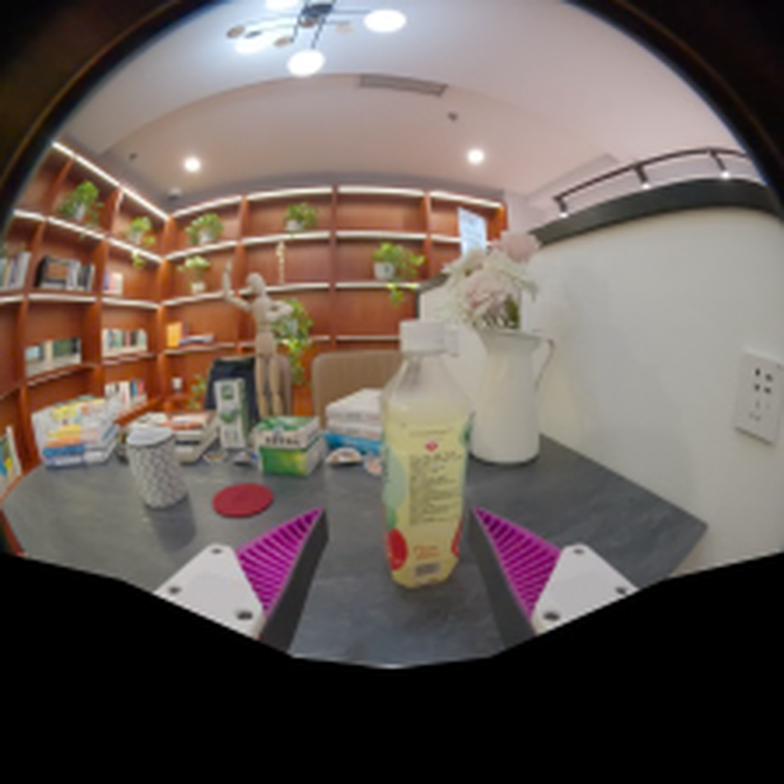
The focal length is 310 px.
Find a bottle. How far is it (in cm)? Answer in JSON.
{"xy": [425, 418], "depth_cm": 18.8}
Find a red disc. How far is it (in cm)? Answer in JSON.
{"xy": [239, 498], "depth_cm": 36.4}
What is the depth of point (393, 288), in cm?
223.9
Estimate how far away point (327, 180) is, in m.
2.037
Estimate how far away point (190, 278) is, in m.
2.045
